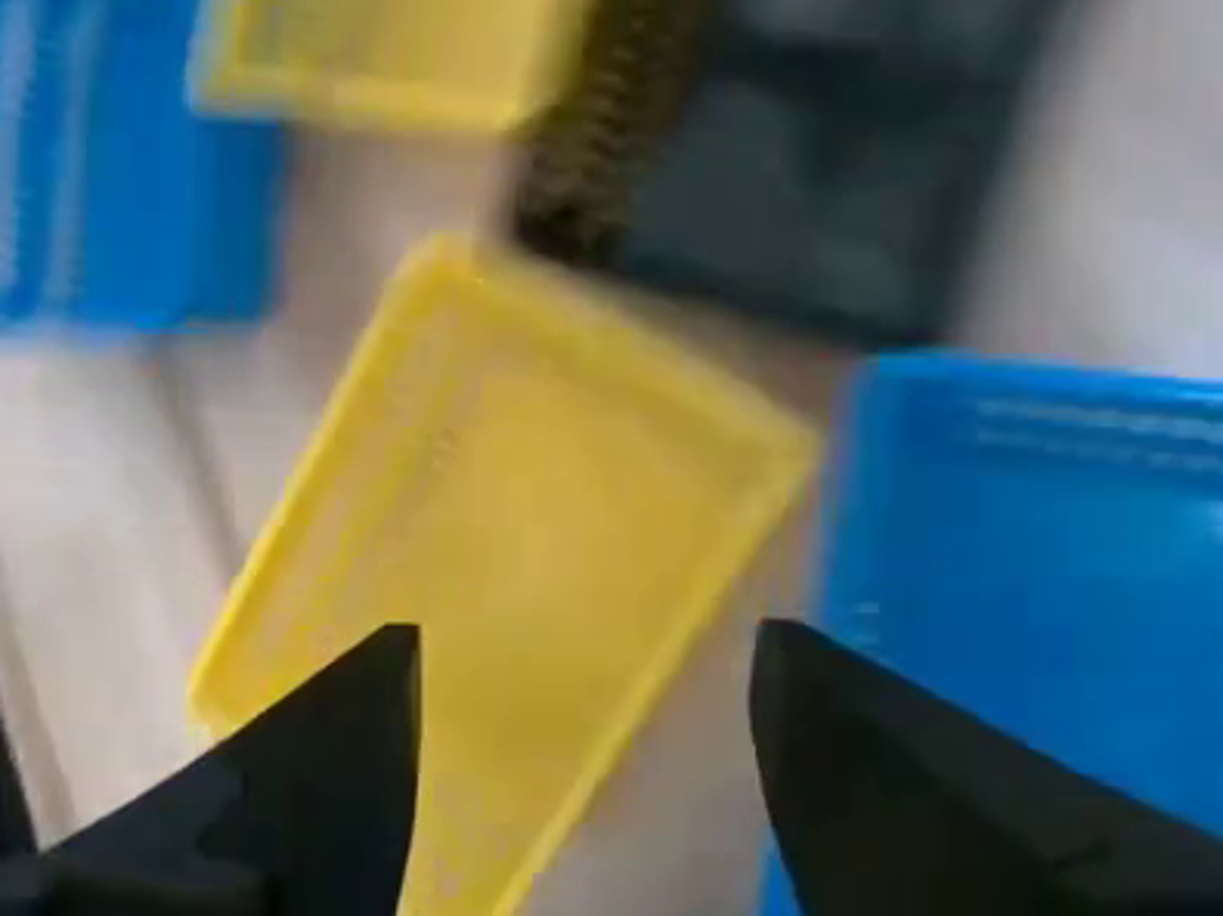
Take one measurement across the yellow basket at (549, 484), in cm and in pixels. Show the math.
True size ≈ 13.1 cm
Edges: (297, 473), (648, 711)
Size in the image = √((648 - 297)² + (711 - 473)²) = 424 px
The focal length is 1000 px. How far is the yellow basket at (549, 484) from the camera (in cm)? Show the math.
Distance = focal length · true size / size in the image = 1000 · 13.1 / 424 = 30.9 cm
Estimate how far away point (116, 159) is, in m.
0.388
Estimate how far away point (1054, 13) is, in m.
0.245
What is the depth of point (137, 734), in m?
0.364
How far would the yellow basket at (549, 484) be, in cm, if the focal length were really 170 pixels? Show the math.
Distance = focal length · true size / size in the image = 170 · 13.1 / 424 = 5.3 cm
